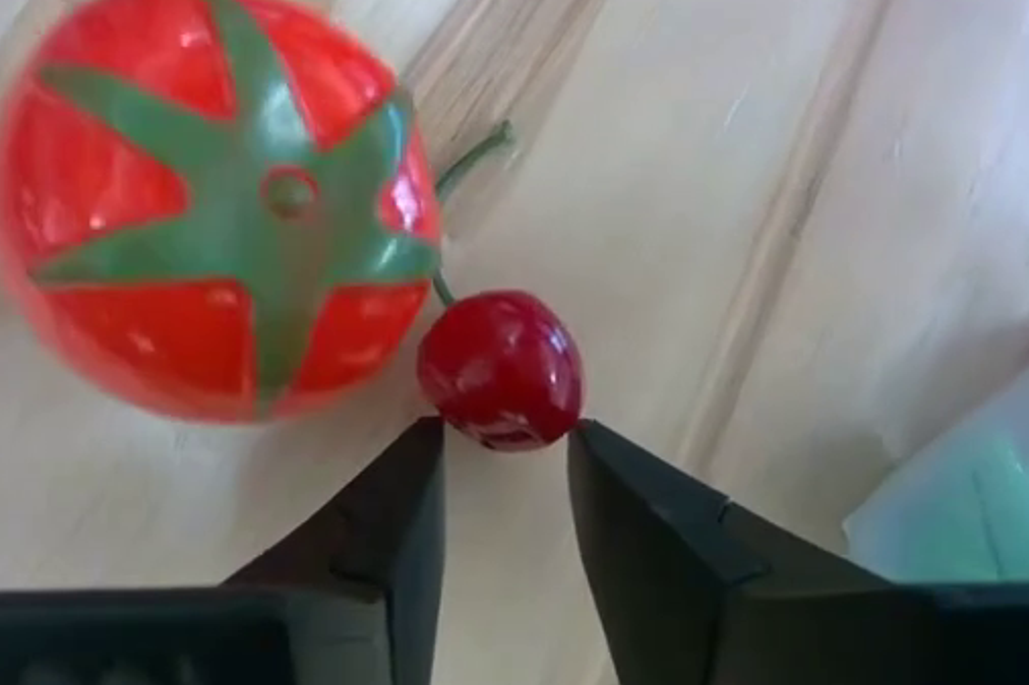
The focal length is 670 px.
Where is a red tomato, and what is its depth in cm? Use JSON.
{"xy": [210, 198], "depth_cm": 7.7}
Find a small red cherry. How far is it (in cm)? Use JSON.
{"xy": [503, 368], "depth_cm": 10.2}
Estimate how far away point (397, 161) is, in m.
0.09
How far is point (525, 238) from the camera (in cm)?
12.5
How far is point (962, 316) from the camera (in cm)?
14.2
